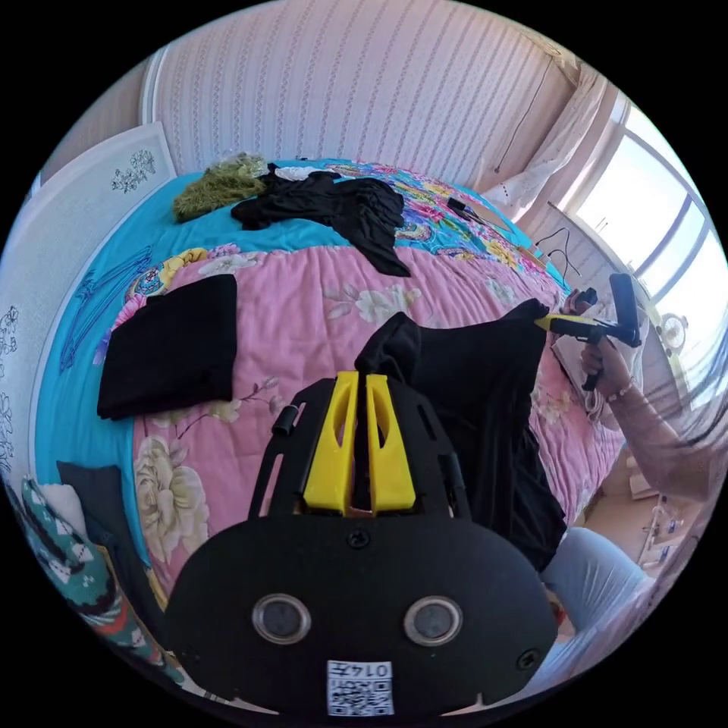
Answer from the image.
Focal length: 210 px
The z-distance from the camera to pixel (547,462) is 344mm.
The z-distance from the camera to pixel (295,361) is 322mm.
The z-distance from the camera to pixel (232,269) is 369mm.
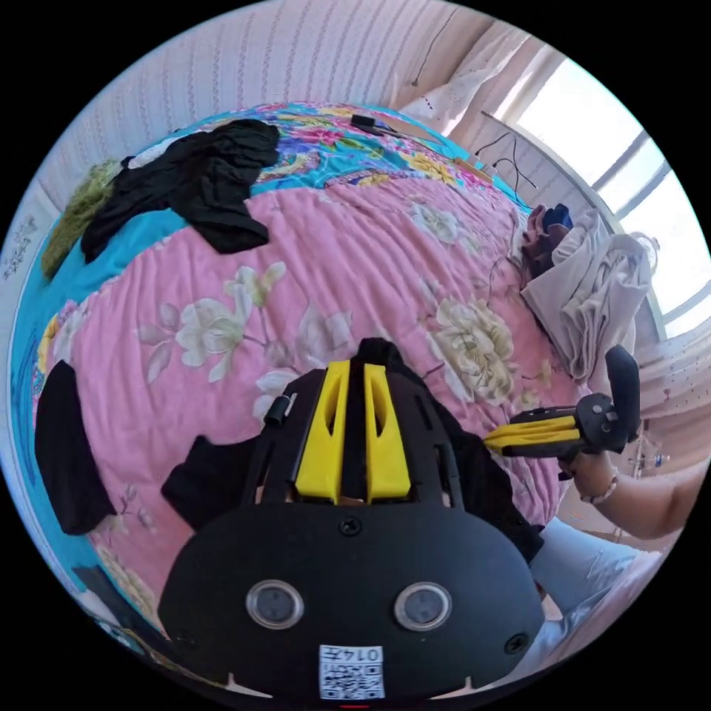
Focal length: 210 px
The z-distance from the camera to pixel (189,420) is 173mm.
The z-distance from the camera to pixel (233,306) is 217mm.
The z-distance from the camera to pixel (392,481) is 63mm.
